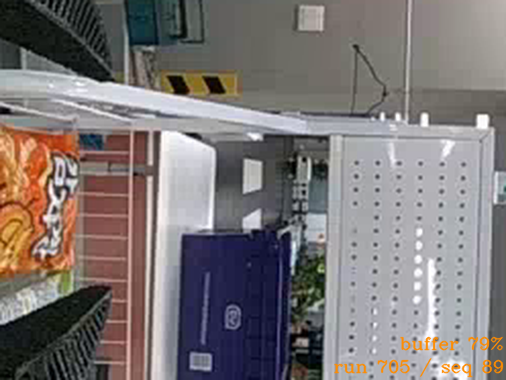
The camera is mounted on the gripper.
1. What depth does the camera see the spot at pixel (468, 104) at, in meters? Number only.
2.40
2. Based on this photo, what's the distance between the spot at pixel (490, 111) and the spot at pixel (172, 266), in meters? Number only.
2.13
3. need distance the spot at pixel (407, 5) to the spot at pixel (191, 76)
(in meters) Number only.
1.14
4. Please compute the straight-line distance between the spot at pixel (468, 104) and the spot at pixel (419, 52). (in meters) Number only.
0.55
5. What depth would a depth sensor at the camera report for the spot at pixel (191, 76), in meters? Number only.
2.31
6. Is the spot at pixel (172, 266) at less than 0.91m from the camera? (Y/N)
N
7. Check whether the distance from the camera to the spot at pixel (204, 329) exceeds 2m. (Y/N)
N
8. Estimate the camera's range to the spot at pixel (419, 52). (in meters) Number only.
2.08
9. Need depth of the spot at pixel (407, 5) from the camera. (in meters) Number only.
2.07
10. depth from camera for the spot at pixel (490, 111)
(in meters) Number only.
2.53
